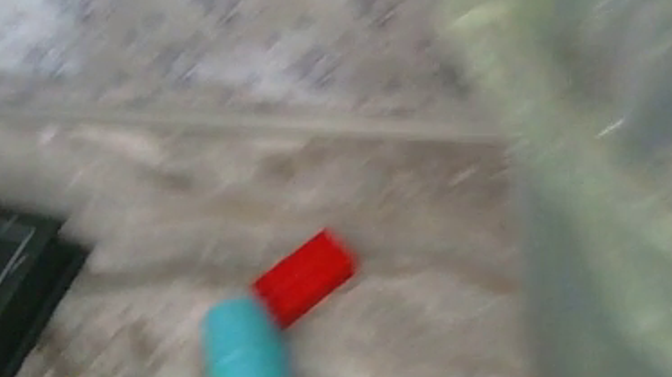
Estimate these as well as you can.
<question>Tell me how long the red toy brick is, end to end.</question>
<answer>61 mm.</answer>
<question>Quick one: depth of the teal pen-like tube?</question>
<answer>395 mm.</answer>
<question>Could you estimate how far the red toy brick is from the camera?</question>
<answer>454 mm.</answer>
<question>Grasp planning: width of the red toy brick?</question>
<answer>35 mm.</answer>
